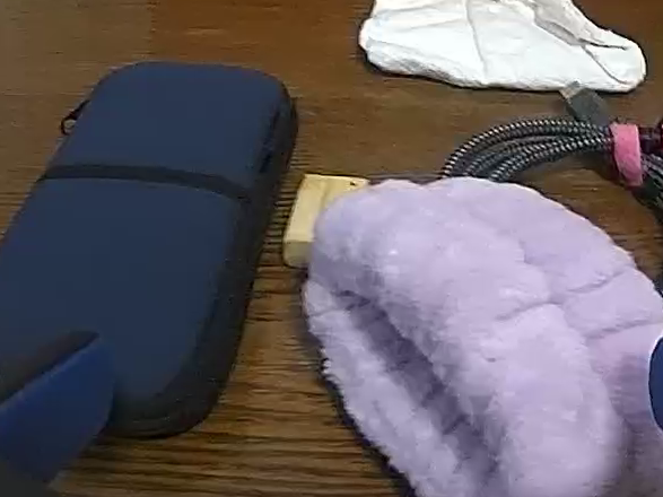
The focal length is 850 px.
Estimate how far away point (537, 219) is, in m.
0.183
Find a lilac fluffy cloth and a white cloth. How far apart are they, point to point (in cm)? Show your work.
Lilac fluffy cloth: pixel (483, 333), depth ≈ 15.2 cm
White cloth: pixel (477, 33), depth ≈ 34.2 cm
Gap in the image plane ≈ 7.9 cm
Depth gap = 34.2 - 15.2 = 19.0 cm
Distance = √(gap in the image plane² + depth gap²) = √(7.9² + 19.0²) = 20.6 cm
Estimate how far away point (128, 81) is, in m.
0.269
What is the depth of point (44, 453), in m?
0.108
